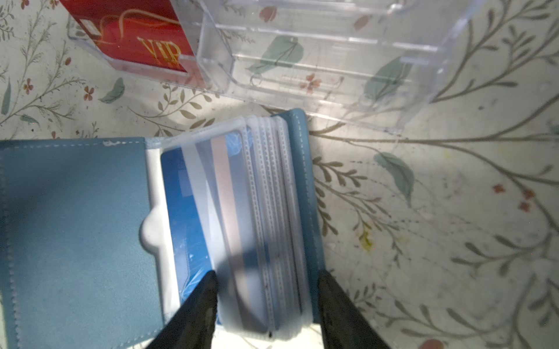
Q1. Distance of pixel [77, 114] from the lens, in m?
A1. 0.164 meters

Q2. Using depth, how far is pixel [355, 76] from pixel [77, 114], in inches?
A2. 8.5 inches

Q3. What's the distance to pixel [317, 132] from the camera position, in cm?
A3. 10.8 centimeters

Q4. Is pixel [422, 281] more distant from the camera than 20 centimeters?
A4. nope

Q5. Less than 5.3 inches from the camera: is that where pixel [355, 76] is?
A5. yep

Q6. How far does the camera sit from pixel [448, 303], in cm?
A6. 9.0 centimeters

